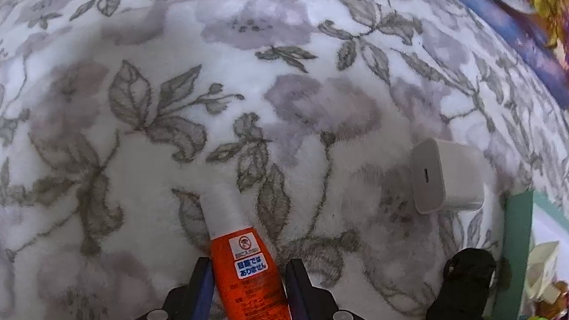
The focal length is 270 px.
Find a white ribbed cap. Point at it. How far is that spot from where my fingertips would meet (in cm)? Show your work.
Where the fingertips would meet: pixel (246, 264), depth ≈ 13.1 cm
White ribbed cap: pixel (220, 202), depth ≈ 12.1 cm
Forward = object depth - fingertip depth = 12.1 - 13.1 = -1.0 cm
Right of the fingertips ≈ -1.1 cm
Down from the fingertips ≈ -3.1 cm
Straight-line distance = √(forward² + right² + down²) = √((-1.0)² + (-1.1)² + (-3.1)²) = 3.4 cm
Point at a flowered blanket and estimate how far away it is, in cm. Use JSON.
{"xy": [144, 54], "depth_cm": 14.6}
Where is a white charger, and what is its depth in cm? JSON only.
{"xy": [447, 180], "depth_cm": 11.7}
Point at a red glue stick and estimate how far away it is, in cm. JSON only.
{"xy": [248, 278], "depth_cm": 10.7}
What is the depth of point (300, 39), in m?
0.16
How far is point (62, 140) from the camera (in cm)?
13.0
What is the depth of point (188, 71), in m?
0.14
